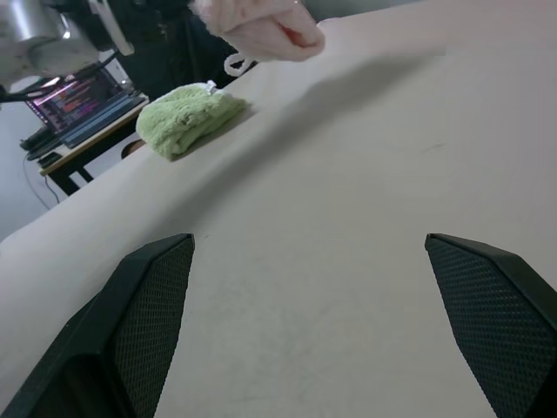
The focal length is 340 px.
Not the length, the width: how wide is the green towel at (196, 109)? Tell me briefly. Somewhere near 133 mm.
